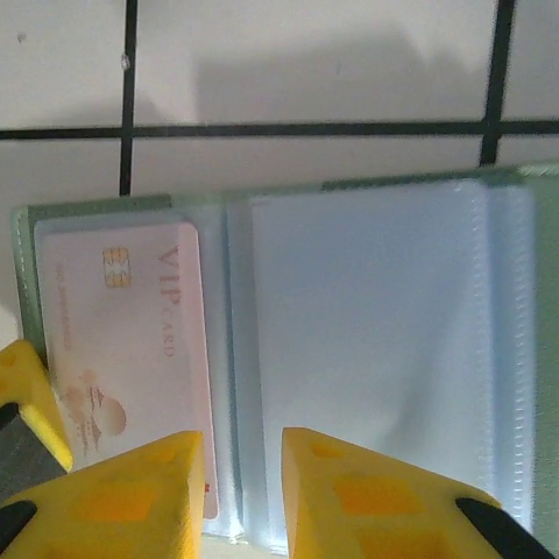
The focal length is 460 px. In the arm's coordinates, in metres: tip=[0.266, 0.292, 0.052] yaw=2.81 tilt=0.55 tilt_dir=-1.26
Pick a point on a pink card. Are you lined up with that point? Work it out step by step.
Pink card: pixel (138, 337)
Going straight down, the gripper lands at: (287, 402)
Error right in the picture ≈ -0.044 m
Error up in the picture ≈ 0.019 m
Picture right, in the arm's axes = (cos(yaw), sin(yaw)) = (cos(2.81), sin(2.81)) = (-0.946, 0.326)
Picture up, in the arm's axes = (-sin(yaw), cos(yaw)) = (-0.326, -0.946)
Move = error right * picture right + error up * picture up = -0.044 * (-0.946, 0.326) + 0.019 * (-0.326, -0.946) = (0.035, -0.032) m
Goal = tip + move = (0.266, 0.292) + (0.035, -0.032) = (0.301, 0.260) m
Length of the move = sqrt(0.035^2 + (-0.032)^2) = 0.047 m
Lined up (within 0.02 m)? 0.047 >= 0.02, so no
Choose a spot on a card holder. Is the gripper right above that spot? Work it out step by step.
Card holder: pixel (546, 349)
Going straight down, the gripper lands at: (287, 402)
Error right in the picture ≈ 0.063 m
Error up in the picture ≈ 0.017 m
Picture right, in the arm's axes = (cos(yaw), sin(yaw)) = (cos(2.81), sin(2.81)) = (-0.946, 0.326)
Picture up, in the arm's axes = (-sin(yaw), cos(yaw)) = (-0.326, -0.946)
Move = error right * picture right + error up * picture up = 0.063 * (-0.946, 0.326) + 0.017 * (-0.326, -0.946) = (-0.065, 0.004) m
Goal = tip + move = (0.266, 0.292) + (-0.065, 0.004) = (0.201, 0.296) m
Length of the move = sqrt((-0.065)^2 + 0.004^2) = 0.065 m
Lined up (within 0.02 m)? 0.065 >= 0.02, so no
